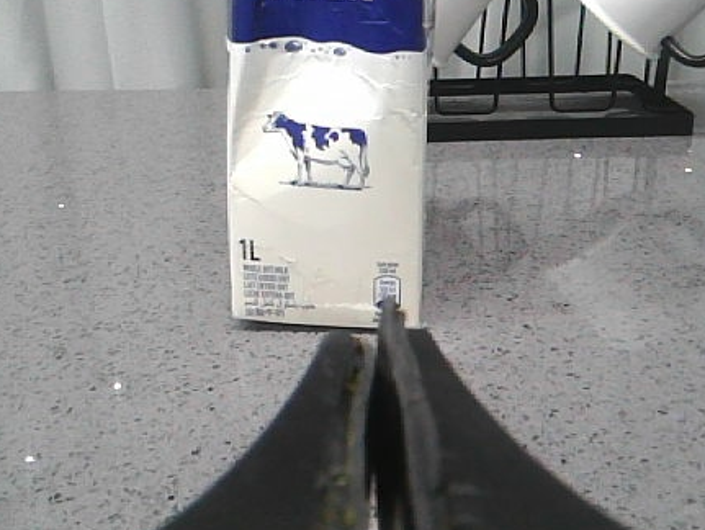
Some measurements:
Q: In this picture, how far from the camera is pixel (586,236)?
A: 39.4 centimeters.
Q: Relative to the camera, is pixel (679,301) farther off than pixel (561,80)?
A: No.
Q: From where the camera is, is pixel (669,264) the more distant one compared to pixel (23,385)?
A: Yes.
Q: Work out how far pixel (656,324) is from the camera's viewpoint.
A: 31.7 centimeters.
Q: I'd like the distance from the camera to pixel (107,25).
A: 69.3 centimeters.
